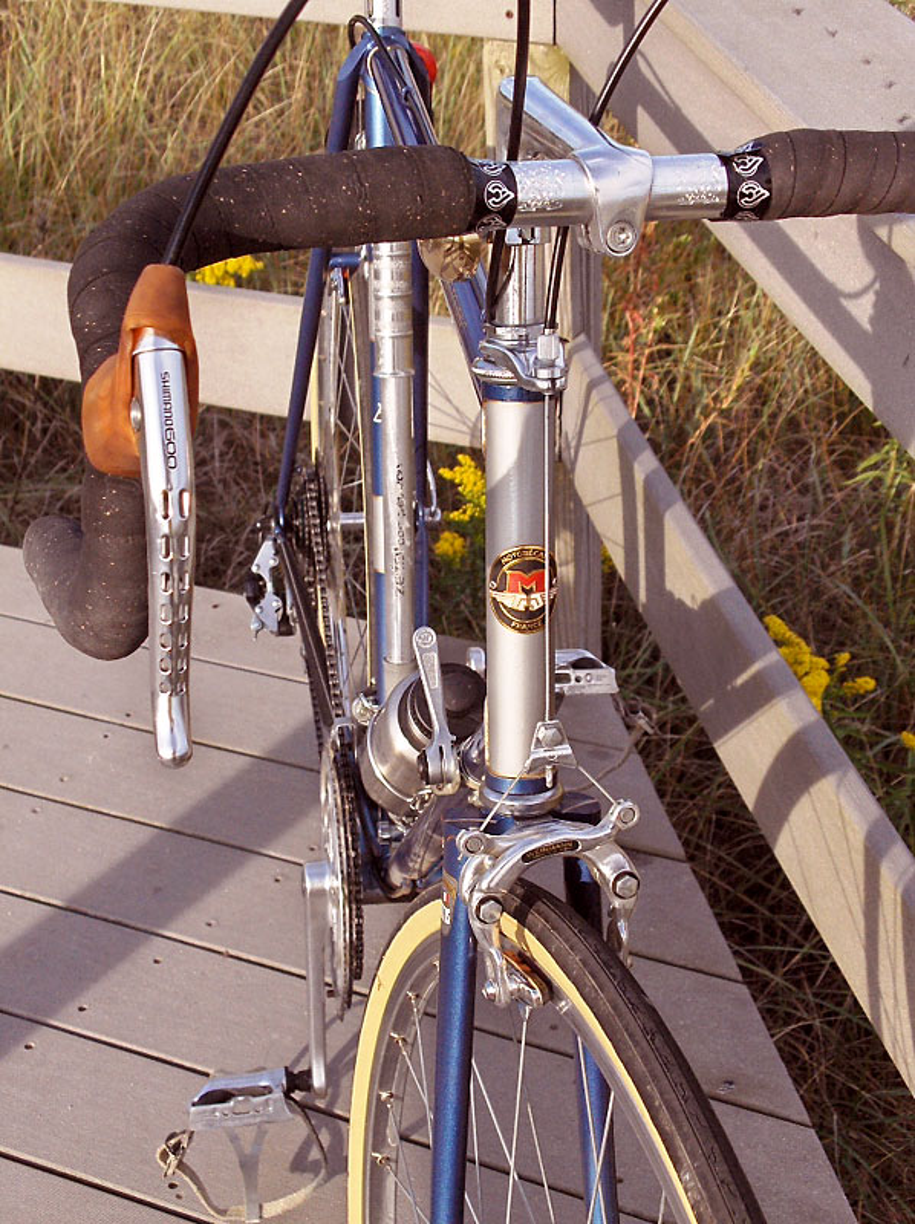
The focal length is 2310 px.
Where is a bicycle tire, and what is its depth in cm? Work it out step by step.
Location: (345, 475)
Edges: (341, 270), (351, 713)
Apparent size = sqrt((351 - 341)^2 + (713 - 270)^2) = 443 px
True size: about 39.7 cm
Distance = focal length * true size / apparent size = 2310 * 39.7 / 443 = 207.0 cm
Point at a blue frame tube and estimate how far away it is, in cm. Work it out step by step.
Location: (314, 286)
Edges: (277, 520), (360, 43)
Apparent size = sqrt((360 - 277)^2 + (520 - 43)^2) = 484 px
True size: about 40.6 cm
Distance = focal length * true size / apparent size = 2310 * 40.6 / 484 = 193.8 cm
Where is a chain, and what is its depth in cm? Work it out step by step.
Location: (335, 745)
Edges: (308, 470), (349, 1002)
Apparent size = sqrt((349 - 308)^2 + (1002 - 470)^2) = 534 px
True size: about 42.7 cm
Distance = focal length * true size / apparent size = 2310 * 42.7 / 534 = 184.7 cm
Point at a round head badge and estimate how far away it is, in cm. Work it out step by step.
Location: (522, 588)
Edges: (522, 632), (524, 545)
Apparent size = sqrt((524 - 522)^2 + (632 - 545)^2) = 87 px
True size: about 4.9 cm
Distance = focal length * true size / apparent size = 2310 * 4.9 / 87 = 130.1 cm
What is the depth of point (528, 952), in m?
1.35
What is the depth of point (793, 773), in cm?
177.7
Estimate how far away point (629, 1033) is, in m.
1.26
